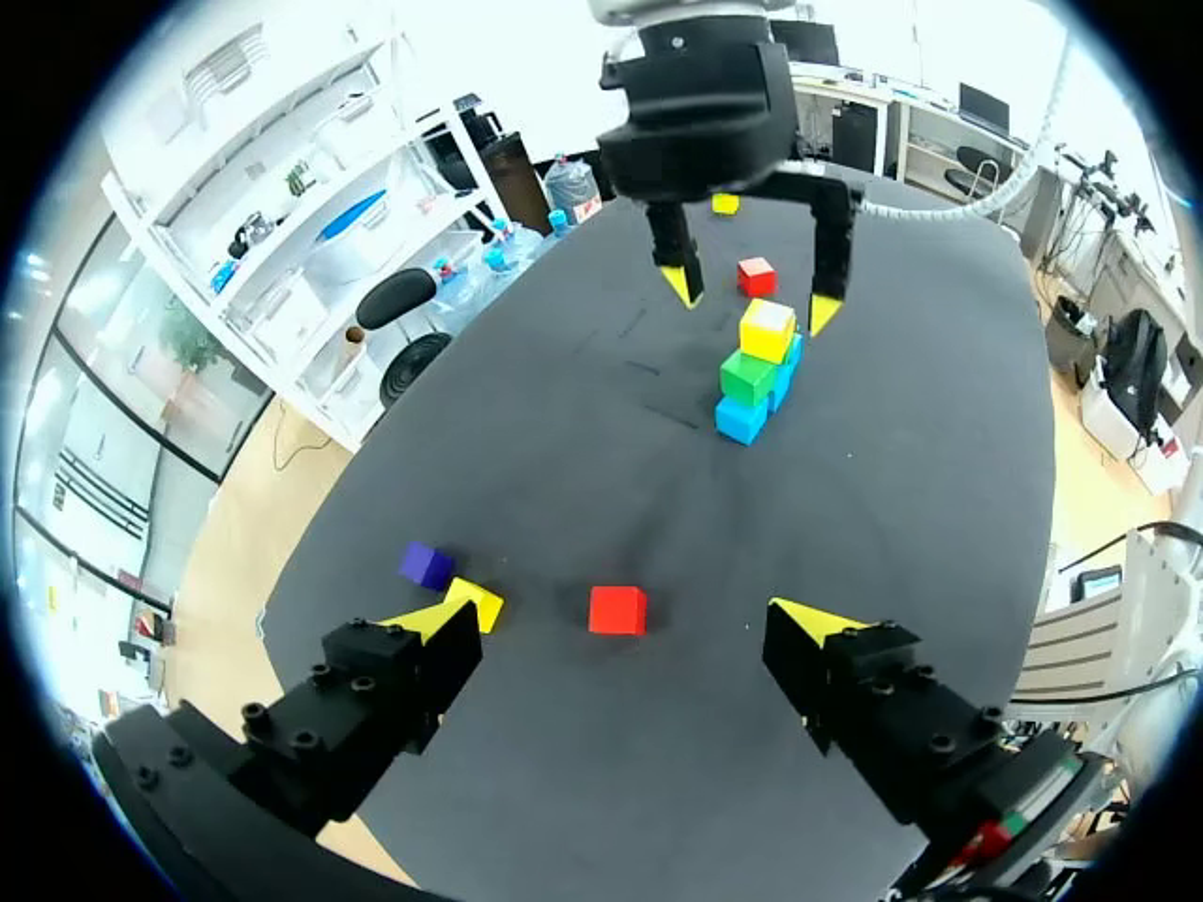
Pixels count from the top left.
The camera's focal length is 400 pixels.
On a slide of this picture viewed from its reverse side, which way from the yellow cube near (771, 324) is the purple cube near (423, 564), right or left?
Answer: Right
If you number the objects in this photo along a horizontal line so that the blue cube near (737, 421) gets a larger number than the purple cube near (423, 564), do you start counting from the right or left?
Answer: Left
